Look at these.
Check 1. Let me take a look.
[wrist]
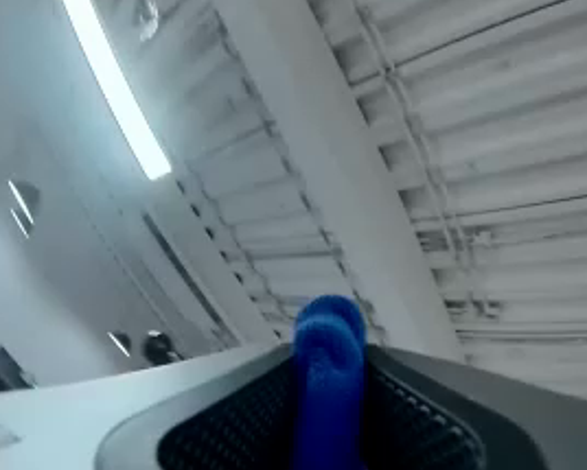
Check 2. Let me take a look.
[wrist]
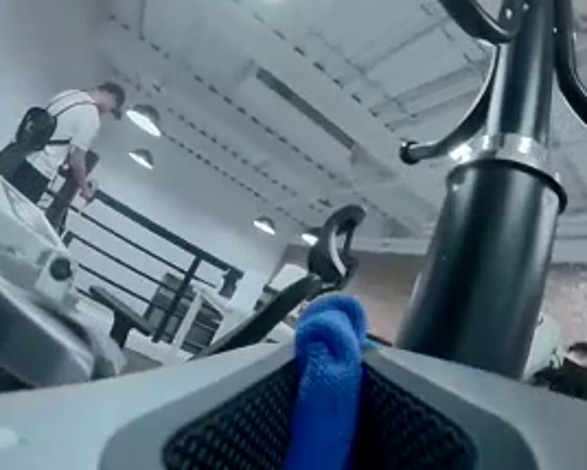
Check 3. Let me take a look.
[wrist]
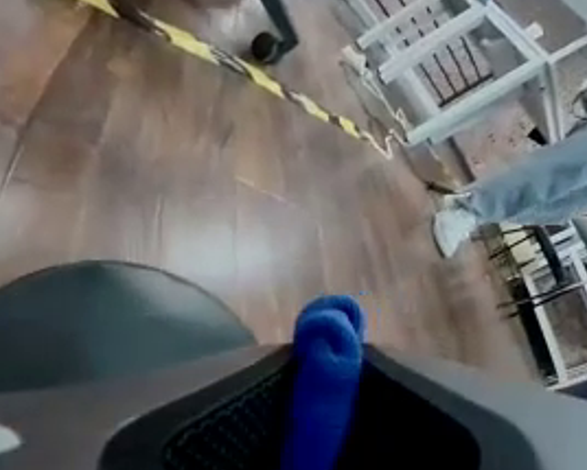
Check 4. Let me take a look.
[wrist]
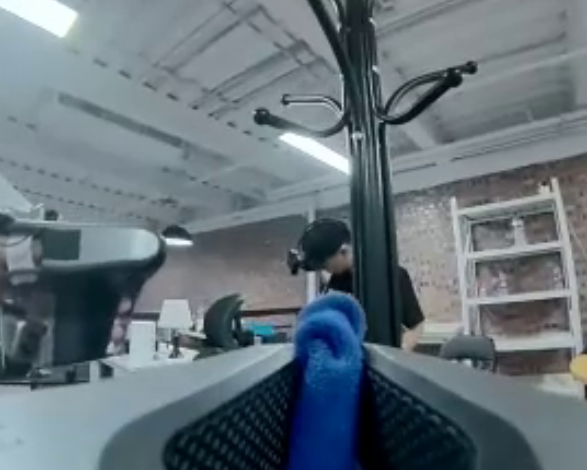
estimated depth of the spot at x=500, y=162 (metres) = 3.1
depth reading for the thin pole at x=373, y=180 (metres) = 0.4
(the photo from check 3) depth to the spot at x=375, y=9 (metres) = 2.5
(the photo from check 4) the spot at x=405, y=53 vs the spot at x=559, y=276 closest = spot at x=405, y=53
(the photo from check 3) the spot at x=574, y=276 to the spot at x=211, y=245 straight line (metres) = 2.8
